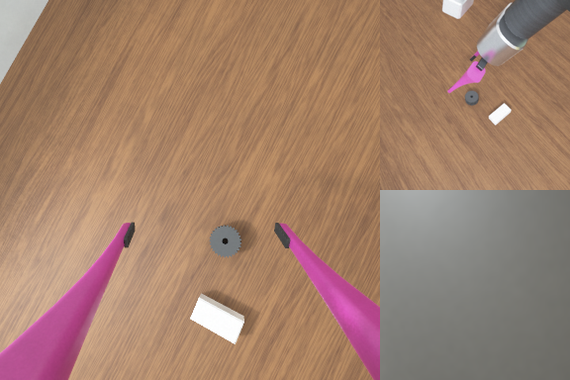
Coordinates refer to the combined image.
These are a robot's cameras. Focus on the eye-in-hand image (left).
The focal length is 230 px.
What's the left-right separation from the fingertips to the gear? Answer in a sentence. Answer: That's 2 centimeters right.
From the wrist cam's point of view, where is the block relative to the gripper's aim, horizontally and vertically? Answer in a sentence. Answer: I'd say 2 centimeters right and 13 centimeters down.
Given the gripper's current pointing direction, how far ahead of the fingertips is the gear? Tell me briefly. Answer: 7 centimeters from the fingertips.
tcp to the block along the approach axis, how far
Tell me briefly. Answer: 4 centimeters along the approach axis.
in gripper-cam coordinates, is the gear an up move or a down move? Answer in a sentence. Answer: It's down.
